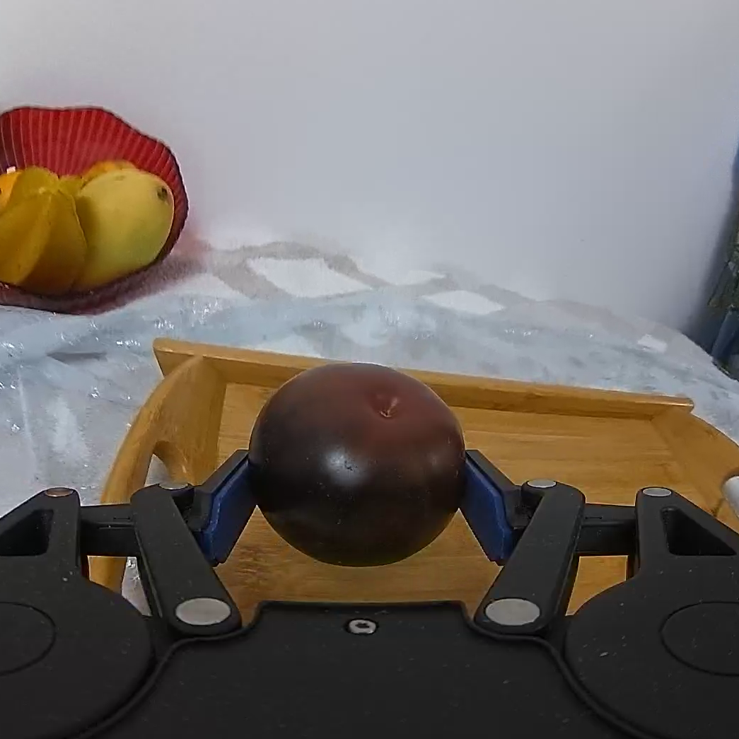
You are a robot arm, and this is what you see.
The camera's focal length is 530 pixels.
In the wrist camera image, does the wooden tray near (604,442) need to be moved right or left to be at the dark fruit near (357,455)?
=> Left
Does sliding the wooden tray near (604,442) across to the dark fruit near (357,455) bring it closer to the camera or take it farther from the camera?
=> Closer
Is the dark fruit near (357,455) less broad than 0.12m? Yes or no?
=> Yes
